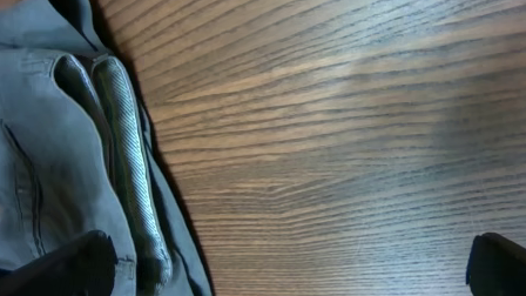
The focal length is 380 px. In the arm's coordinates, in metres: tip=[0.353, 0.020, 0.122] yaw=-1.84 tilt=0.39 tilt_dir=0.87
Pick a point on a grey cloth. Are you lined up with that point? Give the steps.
Grey cloth: at (34, 127)
Going straight down, the gripper lands at: (375, 115)
Gap right in the picture ≈ -0.241 m
Gap up in the picture ≈ -0.026 m
Picture right, in the arm's axes = (cos(yaw), sin(yaw)) = (cos(-1.84), sin(-1.84)) = (-0.266, -0.964)
Picture up, in the arm's axes = (-sin(yaw), cos(yaw)) = (0.964, -0.266)
Move = gap right × picture right + gap up × picture up = -0.241 × (-0.266, -0.964) + (-0.026) × (0.964, -0.266) = (0.039, 0.239) m
Goal = tip + move = (0.353, 0.020) + (0.039, 0.239) = (0.392, 0.259) m
Length of the move = √(0.039² + 0.239²) = 0.242 m
Lined up (within 0.02 m)? 0.242 ≥ 0.02, so no
